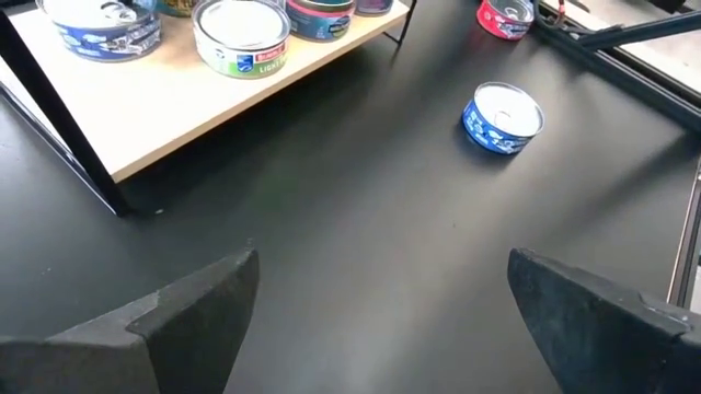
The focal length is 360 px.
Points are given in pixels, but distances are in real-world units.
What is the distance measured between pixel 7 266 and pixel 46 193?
0.199ft

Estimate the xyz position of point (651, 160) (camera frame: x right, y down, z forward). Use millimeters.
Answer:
(385, -52, 454)

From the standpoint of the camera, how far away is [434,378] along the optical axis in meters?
0.263

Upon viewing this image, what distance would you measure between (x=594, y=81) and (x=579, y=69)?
2.8 cm

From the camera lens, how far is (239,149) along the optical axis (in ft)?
1.100

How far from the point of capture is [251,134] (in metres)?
0.347

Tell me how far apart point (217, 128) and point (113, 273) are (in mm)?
156

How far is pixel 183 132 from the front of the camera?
27.7cm

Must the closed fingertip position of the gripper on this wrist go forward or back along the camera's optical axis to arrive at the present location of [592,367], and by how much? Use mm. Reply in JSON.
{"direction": "back", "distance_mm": 35}

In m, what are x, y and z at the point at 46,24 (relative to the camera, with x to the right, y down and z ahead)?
(-0.269, -0.154, 0.308)

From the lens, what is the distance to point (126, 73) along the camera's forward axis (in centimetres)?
29.7

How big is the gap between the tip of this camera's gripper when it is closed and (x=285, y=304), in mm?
182

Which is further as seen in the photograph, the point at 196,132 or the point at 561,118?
the point at 561,118

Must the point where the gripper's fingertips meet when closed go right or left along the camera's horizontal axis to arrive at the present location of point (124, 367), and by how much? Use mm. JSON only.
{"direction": "left", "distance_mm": 44}

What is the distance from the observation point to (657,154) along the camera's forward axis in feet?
1.520

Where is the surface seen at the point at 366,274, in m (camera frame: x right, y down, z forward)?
(0.011, 0.062, 0.296)

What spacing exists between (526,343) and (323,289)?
0.174 m

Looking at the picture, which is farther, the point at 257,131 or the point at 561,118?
the point at 561,118

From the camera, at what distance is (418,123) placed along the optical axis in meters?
0.402

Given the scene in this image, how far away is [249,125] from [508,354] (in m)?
0.311

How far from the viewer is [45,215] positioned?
0.267 m

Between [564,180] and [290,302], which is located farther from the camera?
[564,180]

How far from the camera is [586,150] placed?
438 millimetres

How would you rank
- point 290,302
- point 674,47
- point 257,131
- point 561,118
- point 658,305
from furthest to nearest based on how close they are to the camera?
point 674,47 → point 561,118 → point 257,131 → point 290,302 → point 658,305

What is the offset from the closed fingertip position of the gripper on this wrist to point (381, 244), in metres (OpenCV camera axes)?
(0.015, 0.020, 0.203)

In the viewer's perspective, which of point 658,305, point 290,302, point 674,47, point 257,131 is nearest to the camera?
point 658,305

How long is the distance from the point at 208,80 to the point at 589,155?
440 mm
